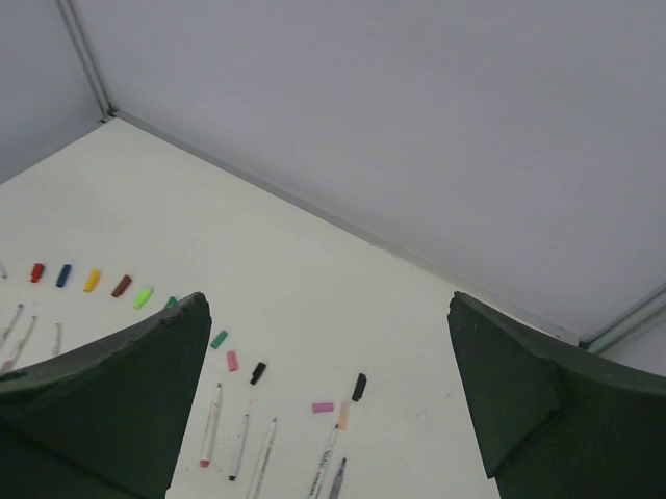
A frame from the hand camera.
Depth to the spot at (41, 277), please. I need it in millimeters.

about 685 mm

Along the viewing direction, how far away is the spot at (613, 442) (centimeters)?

about 6.3 cm

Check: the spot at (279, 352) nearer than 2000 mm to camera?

yes

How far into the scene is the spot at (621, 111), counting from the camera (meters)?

about 0.466 m

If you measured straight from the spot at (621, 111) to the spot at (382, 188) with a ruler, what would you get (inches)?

about 14.5 in

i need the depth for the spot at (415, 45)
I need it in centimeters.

about 53.5 cm

